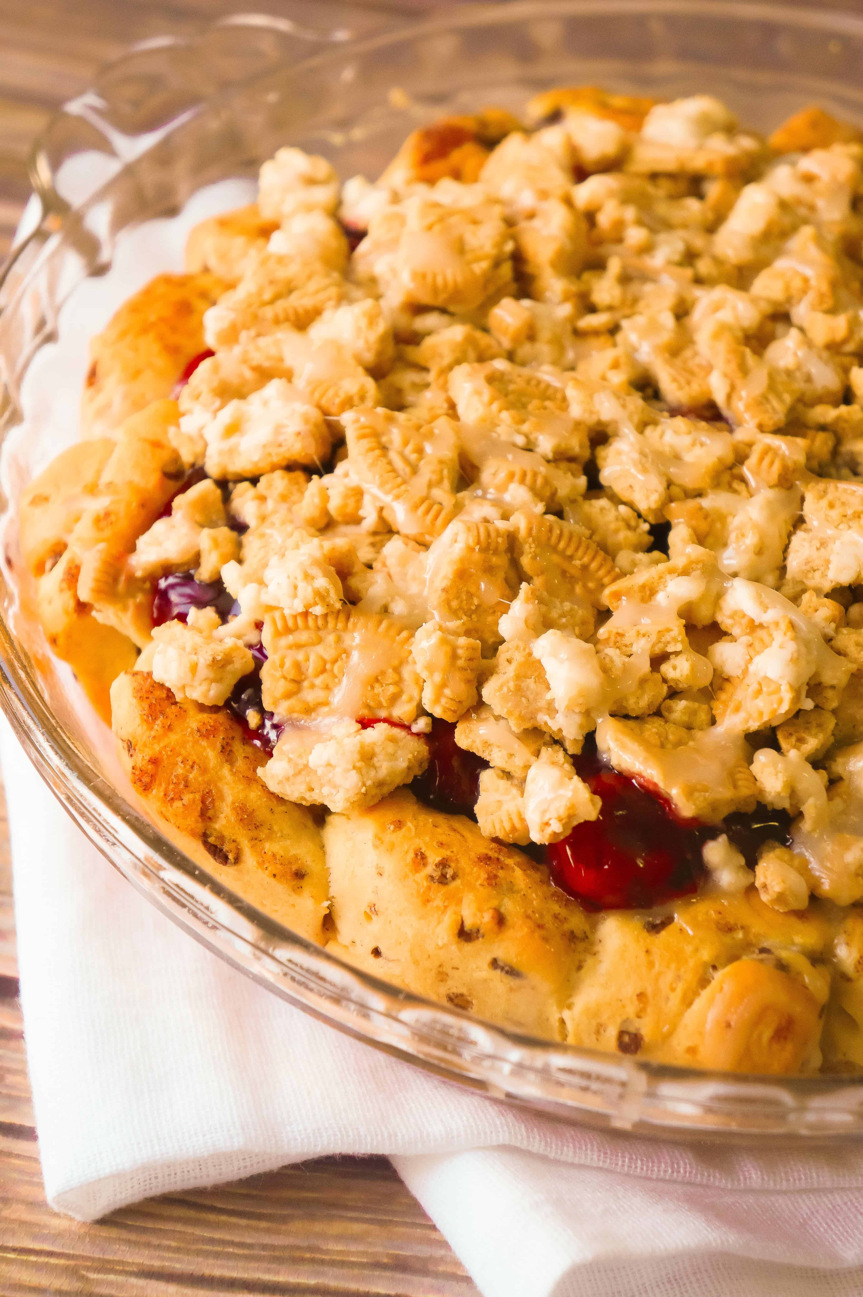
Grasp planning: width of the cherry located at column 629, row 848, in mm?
21
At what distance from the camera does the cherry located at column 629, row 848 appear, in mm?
280
